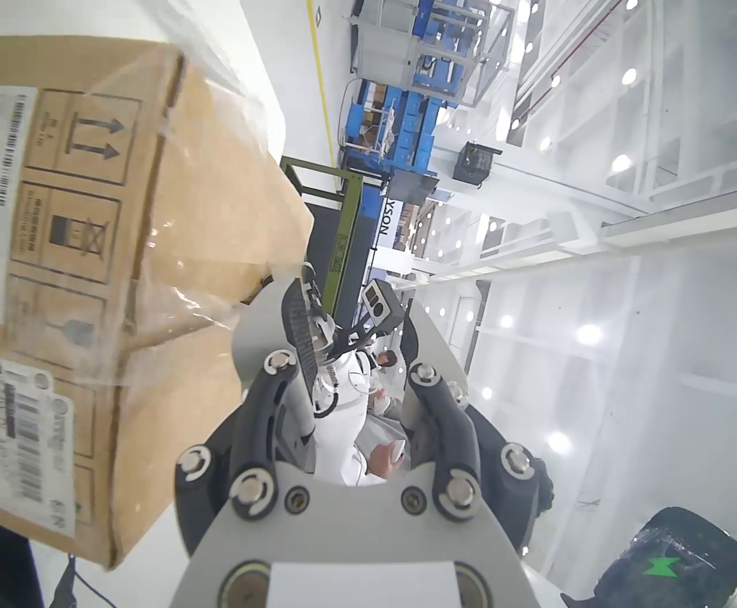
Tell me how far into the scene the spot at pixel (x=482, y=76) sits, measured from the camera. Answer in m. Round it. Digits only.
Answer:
3.6
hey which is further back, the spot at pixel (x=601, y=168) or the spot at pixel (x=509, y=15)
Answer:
spot at pixel (x=601, y=168)
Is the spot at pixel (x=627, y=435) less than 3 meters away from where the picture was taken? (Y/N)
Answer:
N
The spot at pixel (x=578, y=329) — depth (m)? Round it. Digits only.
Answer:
4.7
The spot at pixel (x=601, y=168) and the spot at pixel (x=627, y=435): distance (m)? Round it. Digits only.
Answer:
4.1
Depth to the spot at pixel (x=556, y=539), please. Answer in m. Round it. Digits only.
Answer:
4.6
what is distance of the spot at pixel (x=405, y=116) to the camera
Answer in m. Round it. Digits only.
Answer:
4.3
